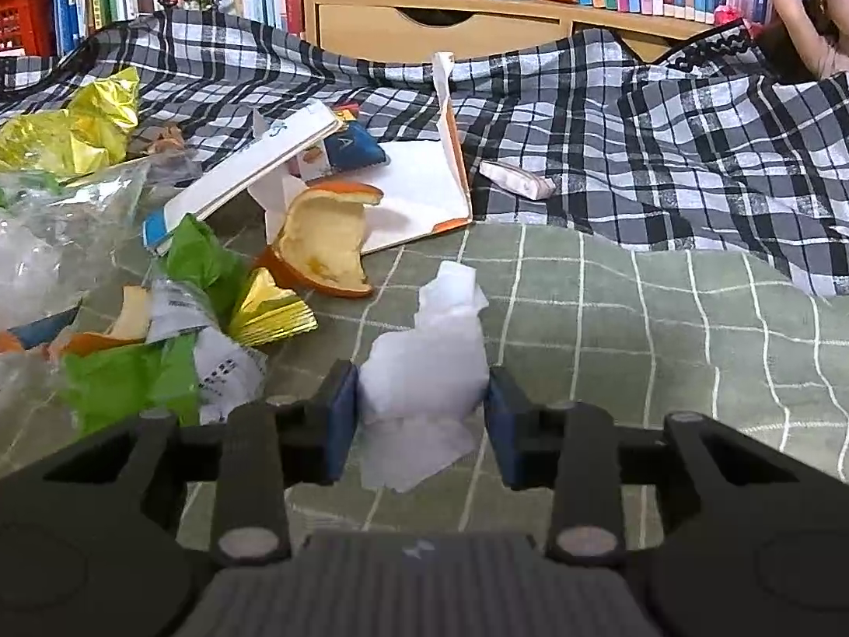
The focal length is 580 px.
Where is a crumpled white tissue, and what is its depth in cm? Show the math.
Pixel: (424, 364)
Opposite edges: (358, 377), (488, 377)
Size in pixels = 488 − 358 = 130 px
True size ≈ 2.9 cm
Depth = focal length × true size / size in pixels = 580 × 2.9 / 130 = 12.9 cm
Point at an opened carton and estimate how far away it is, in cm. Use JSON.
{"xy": [420, 193], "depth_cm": 31.1}
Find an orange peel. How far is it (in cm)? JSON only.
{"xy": [326, 247], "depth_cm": 27.1}
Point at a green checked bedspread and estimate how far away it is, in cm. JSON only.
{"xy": [700, 333], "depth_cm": 23.0}
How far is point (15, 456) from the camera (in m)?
0.176
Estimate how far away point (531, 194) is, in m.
0.326
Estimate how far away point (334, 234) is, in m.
0.273
